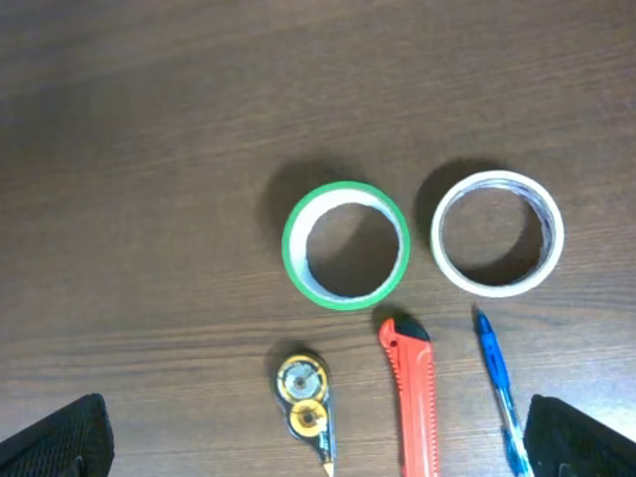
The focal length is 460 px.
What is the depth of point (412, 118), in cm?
36.4
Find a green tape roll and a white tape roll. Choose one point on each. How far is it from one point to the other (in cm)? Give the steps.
Green tape roll: at (346, 191), depth ≈ 32.2 cm
White tape roll: at (499, 180), depth ≈ 33.1 cm
Difference in the image plane ≈ 11.2 cm
Depth difference = 33.1 − 32.2 = 0.9 cm
Total distance = √(difference in the image plane² + depth difference²) = √(11.2² + 0.9²) = 11.2 cm
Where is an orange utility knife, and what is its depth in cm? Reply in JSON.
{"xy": [405, 341], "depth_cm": 33.9}
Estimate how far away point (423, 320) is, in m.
0.352
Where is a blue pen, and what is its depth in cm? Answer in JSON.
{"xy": [512, 441], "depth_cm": 33.4}
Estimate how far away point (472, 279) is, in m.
0.348
